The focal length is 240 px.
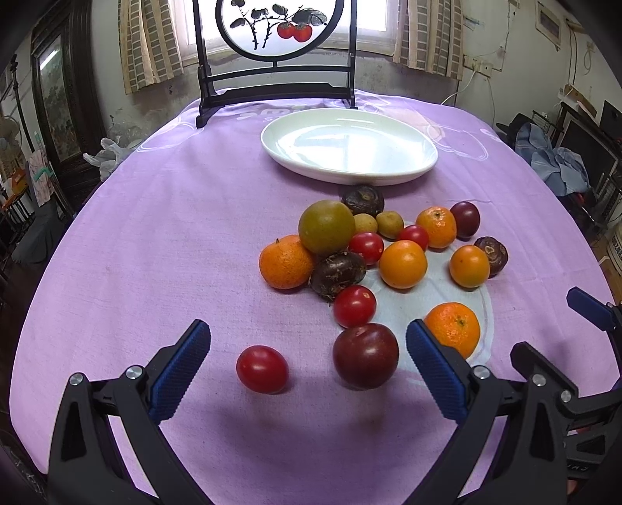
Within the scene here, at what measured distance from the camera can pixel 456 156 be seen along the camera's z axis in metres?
0.338

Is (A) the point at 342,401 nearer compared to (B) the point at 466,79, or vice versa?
(A) the point at 342,401

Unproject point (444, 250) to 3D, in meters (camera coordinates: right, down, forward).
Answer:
(0.137, -0.006, 0.211)

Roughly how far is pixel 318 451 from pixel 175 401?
0.097 meters

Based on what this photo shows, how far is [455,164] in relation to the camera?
0.322 m

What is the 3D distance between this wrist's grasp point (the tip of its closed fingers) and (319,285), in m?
0.035

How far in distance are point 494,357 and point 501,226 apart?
184 millimetres

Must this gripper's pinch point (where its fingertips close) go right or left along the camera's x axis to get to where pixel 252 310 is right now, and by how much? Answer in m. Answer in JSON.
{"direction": "left", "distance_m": 0.041}

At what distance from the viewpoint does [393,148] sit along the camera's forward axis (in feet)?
1.086

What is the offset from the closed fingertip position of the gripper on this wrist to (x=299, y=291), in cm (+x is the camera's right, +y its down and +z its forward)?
(-0.6, -0.7, 5.5)

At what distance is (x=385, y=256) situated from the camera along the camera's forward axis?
6.91 inches

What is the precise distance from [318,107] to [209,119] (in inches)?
10.23

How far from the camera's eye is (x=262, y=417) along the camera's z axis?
0.125 m

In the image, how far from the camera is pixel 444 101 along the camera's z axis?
0.818 meters

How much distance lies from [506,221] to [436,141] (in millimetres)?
217

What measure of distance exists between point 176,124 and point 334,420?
61.3 centimetres

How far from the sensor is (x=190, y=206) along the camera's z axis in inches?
9.93

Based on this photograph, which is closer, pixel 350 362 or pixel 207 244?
pixel 350 362

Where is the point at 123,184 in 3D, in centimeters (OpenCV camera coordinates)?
(-29.6, -11.5, 28.8)

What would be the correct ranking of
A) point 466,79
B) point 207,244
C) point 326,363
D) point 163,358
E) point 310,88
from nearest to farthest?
point 163,358 → point 326,363 → point 207,244 → point 310,88 → point 466,79

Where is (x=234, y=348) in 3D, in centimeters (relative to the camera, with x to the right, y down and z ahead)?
(-5.2, 6.6, 15.6)

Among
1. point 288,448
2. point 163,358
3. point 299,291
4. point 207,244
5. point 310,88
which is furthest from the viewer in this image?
point 310,88

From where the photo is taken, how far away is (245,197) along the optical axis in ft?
0.851

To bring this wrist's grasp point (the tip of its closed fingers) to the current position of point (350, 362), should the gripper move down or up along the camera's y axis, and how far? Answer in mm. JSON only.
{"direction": "down", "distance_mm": 24}

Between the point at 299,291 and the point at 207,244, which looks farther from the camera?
the point at 207,244

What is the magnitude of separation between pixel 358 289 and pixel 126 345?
0.194 metres

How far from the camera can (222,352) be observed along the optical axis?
0.153m
